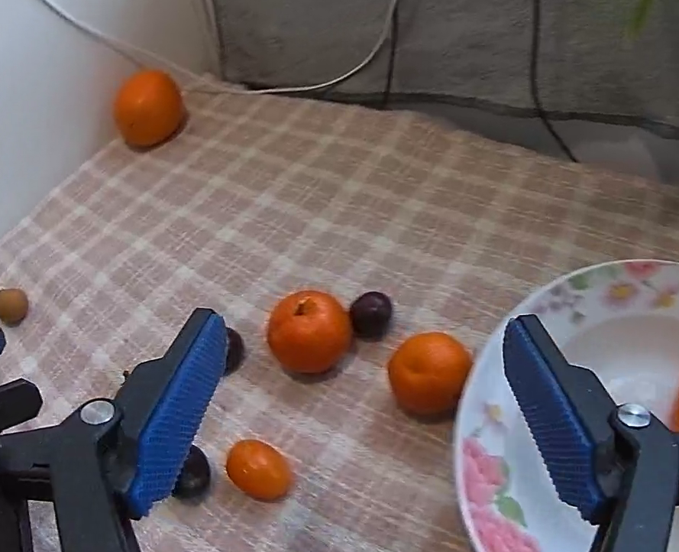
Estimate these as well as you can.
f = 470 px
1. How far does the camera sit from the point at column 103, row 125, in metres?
I'd estimate 0.398 metres.
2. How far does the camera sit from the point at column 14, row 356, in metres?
I'd estimate 0.258 metres.
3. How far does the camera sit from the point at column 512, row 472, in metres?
I'd estimate 0.166 metres.
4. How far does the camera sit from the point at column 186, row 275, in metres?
I'd estimate 0.287 metres.
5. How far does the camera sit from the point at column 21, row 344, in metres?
I'd estimate 0.265 metres.
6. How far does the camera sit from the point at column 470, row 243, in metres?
I'd estimate 0.269 metres.
